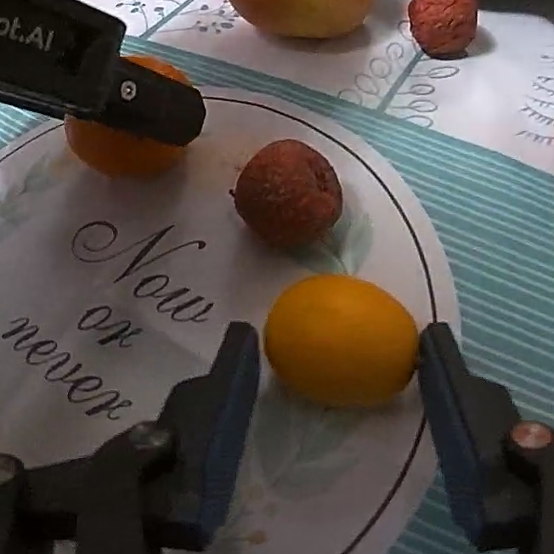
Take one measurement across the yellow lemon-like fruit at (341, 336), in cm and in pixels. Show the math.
True size ≈ 3.1 cm
Edge pixels: (341, 274), (341, 406)
Apparent size = 406 - 274 = 132 px
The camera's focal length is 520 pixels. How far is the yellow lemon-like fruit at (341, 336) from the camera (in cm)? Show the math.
Distance from the camera = focal length * true size / apparent size = 520 * 3.1 / 132 = 12.2 cm
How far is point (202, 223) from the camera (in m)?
0.165
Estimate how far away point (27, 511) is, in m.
0.060
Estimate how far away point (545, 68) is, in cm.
21.6
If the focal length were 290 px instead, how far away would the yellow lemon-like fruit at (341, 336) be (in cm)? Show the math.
Distance from the camera = focal length * true size / apparent size = 290 * 3.1 / 132 = 6.8 cm
